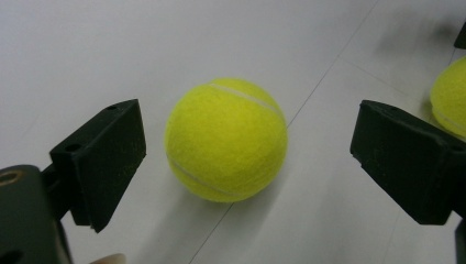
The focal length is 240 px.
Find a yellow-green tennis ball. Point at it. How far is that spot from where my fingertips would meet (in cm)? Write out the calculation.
Where the fingertips would meet: pixel (243, 121), depth: about 10.8 cm
Yellow-green tennis ball: pixel (226, 139), depth: about 10.1 cm
Ahead = object depth - fingertip depth = 10.1 - 10.8 = -0.7 cm
Right of the fingertips: about -0.7 cm
Down from the fingertips: about 0.8 cm
Straight-line distance = sqrt(ahead^2 + right^2 + down^2) = sqrt((-0.7)^2 + (-0.7)^2 + 0.8^2) = 1.3 cm
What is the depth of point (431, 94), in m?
0.191
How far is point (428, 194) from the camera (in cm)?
6.1
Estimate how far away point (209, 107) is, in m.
0.105
